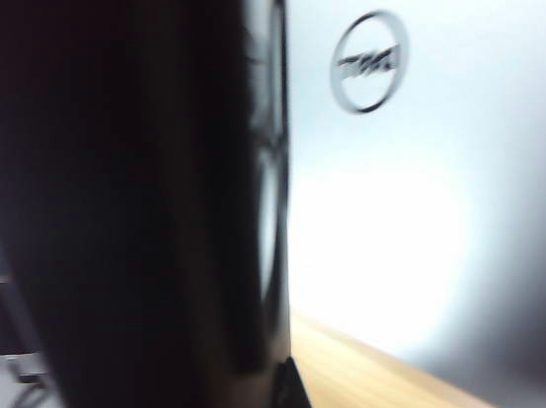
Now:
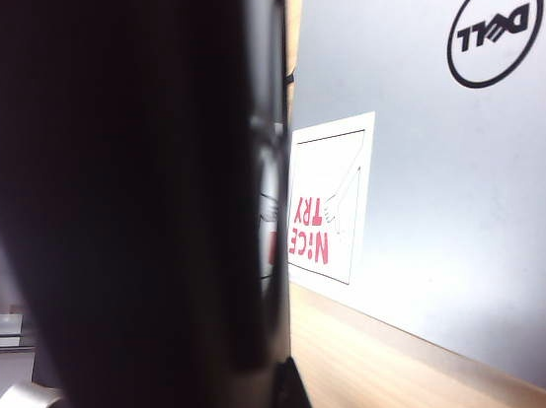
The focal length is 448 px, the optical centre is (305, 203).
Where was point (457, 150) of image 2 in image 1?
[344, 165]
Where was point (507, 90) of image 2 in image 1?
[381, 120]
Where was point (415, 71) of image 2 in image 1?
[310, 87]
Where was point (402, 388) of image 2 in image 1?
[305, 359]
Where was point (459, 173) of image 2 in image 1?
[345, 186]
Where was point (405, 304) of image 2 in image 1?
[304, 293]
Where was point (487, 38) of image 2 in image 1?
[366, 70]
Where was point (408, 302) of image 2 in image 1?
[307, 292]
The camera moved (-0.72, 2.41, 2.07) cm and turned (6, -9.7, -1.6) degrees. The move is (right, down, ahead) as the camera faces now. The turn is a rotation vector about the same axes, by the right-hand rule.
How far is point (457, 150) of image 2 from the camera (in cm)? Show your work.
Same point in image 1: (344, 165)
Lens distortion: small
With the camera's turn undone = (344, 165) rotated by (-6, 9.7, 1.6) degrees = (423, 214)
Parallax in y = 214 − 150 = 64 px
Pixels from centre = 214 − 203 = 11 px
Depth = (focal length × move down − pixels from centre × move ahead) ÷ parallax = (448 × 2.41 − 11 × 2.07) ÷ 64 = (1079.68 − 22.77) ÷ 64 = 1056.91 ÷ 64 = 16.5 cm
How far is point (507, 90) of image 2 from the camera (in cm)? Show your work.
Same point in image 1: (381, 120)
Lens distortion: small
With the camera's turn undone = (381, 120) rotated by (-6, 9.7, 1.6) degrees = (462, 169)
Parallax in y = 169 − 90 = 79 px
Pixels from centre = 169 − 203 = -34 px
Depth = (focal length × move down − pixels from centre × move ahead) ÷ parallax = (448 × 2.41 − (-34) × 2.07) ÷ 79 = (1079.68 − (-70.38)) ÷ 79 = 1150.06 ÷ 79 = 14.6 cm
